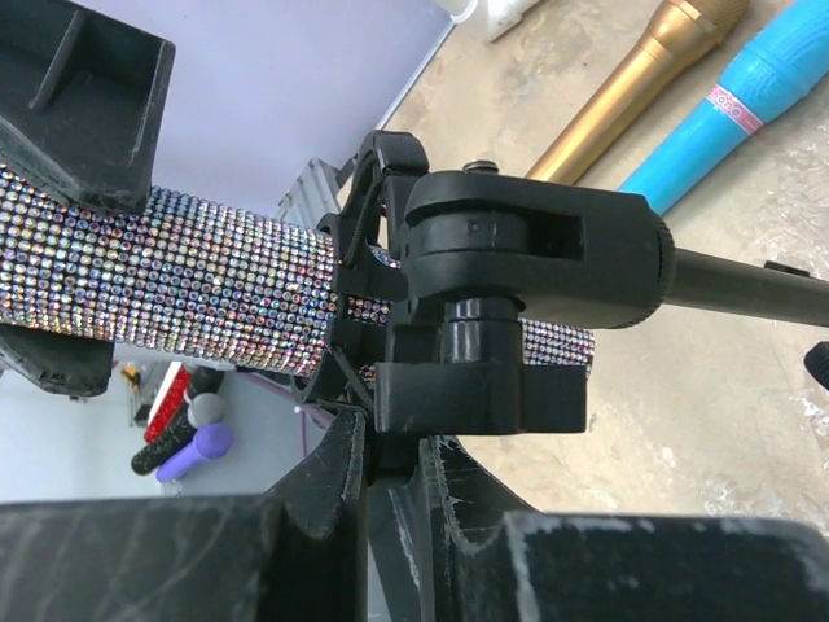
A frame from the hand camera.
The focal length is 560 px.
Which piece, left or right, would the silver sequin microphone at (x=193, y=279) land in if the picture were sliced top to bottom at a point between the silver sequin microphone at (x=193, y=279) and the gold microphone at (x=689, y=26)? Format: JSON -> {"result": "left"}
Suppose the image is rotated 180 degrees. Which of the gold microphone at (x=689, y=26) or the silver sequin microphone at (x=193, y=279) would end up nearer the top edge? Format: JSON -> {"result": "the silver sequin microphone"}
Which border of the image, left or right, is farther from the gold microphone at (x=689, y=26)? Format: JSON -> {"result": "left"}
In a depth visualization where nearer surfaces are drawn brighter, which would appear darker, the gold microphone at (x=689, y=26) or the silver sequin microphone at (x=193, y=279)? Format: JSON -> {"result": "the gold microphone"}
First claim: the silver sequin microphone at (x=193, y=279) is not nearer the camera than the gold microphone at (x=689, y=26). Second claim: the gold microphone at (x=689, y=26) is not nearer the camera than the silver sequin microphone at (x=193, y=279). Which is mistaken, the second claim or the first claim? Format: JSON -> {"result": "the first claim"}
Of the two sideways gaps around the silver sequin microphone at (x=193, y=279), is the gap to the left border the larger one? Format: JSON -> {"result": "no"}
